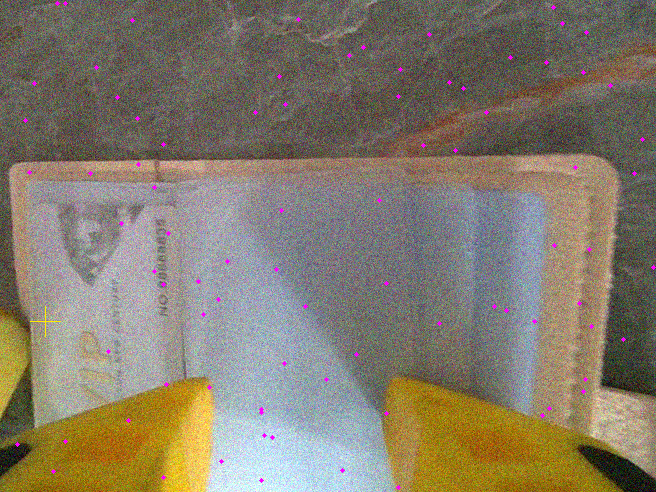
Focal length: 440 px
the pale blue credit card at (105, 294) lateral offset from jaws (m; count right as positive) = -0.054
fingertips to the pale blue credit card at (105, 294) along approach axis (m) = 0.032
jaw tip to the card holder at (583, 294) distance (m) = 0.057
